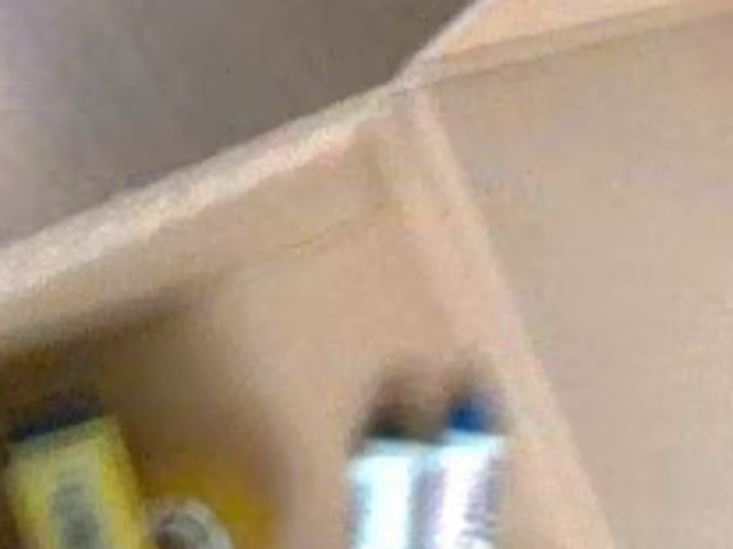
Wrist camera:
1. What distance is the spot at pixel <40, 331> from the camera at?
27.2 cm
2. Which is further off, the spot at pixel <58, 476> or the spot at pixel <111, 12>?
the spot at pixel <111, 12>
3. Is the spot at pixel <281, 207> more distant from the camera than 50 cm? Answer yes or no.
no
4. Judging from the image, how far is the spot at pixel <111, 12> from the spot at pixel <58, 476>?
12.3 cm
5. Does the spot at pixel <175, 83> or the spot at pixel <486, 292> sit farther from the camera?
the spot at pixel <175, 83>
